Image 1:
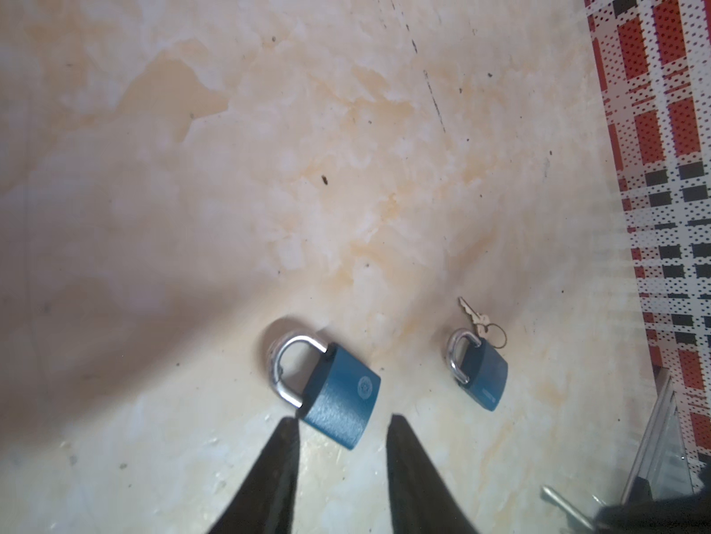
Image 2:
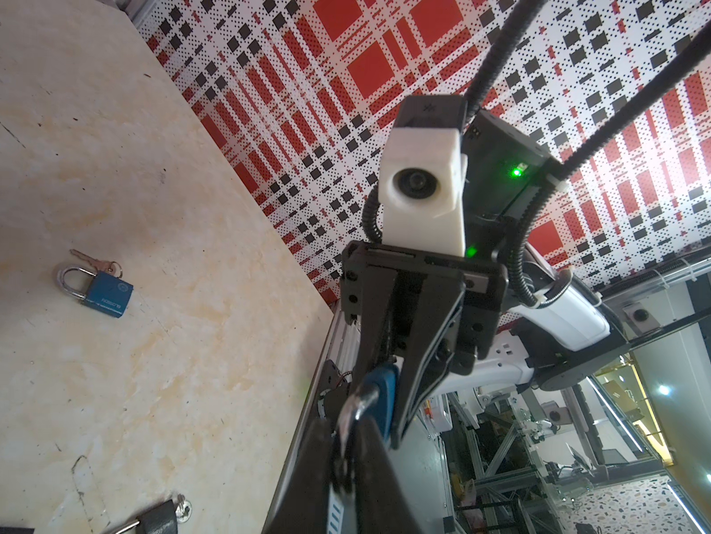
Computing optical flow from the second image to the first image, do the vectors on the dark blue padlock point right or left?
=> right
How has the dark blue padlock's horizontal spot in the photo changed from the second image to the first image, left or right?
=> right
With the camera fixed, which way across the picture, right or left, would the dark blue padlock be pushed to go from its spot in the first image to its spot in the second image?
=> left
